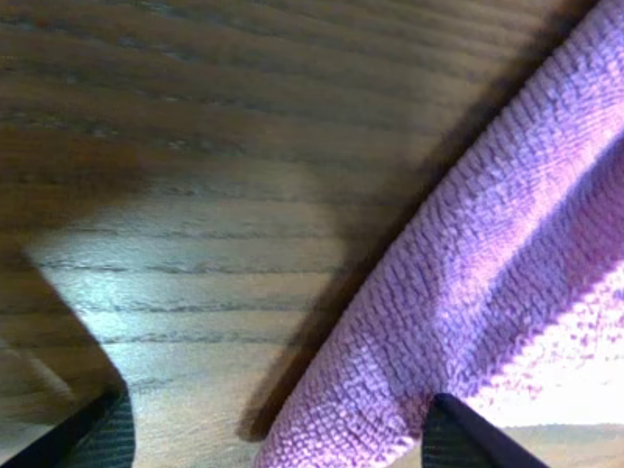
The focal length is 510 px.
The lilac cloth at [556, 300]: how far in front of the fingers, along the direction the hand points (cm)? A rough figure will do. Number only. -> 2
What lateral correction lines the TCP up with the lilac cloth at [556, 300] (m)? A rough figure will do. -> right by 0.06
